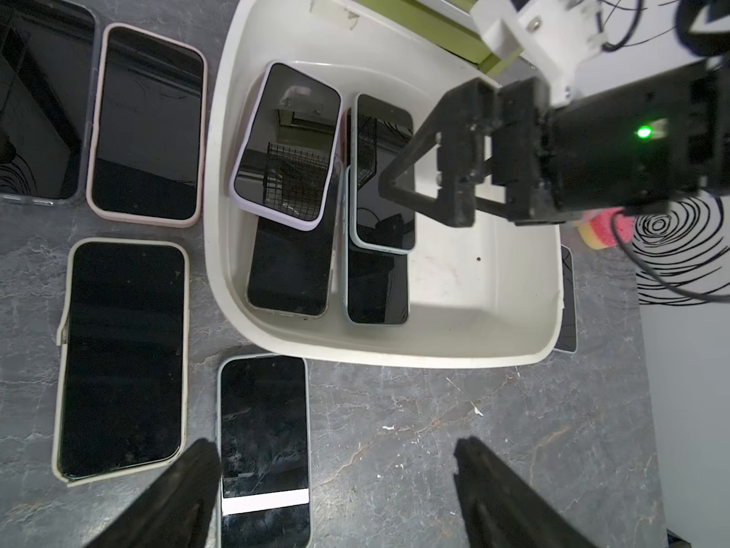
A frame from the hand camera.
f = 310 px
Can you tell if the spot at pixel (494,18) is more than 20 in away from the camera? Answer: no
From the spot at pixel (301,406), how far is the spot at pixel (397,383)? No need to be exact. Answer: Estimated: 4 in.
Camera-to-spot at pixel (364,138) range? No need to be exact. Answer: Close to 12 in.
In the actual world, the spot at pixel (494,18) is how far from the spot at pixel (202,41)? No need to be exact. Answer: Somewhere around 10 in.
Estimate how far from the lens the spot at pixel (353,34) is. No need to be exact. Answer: That's 11 in.
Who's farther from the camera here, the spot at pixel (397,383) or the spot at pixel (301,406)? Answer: The spot at pixel (397,383) sits farther back.
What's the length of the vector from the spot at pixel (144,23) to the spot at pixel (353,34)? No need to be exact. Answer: Looks like 7 in.
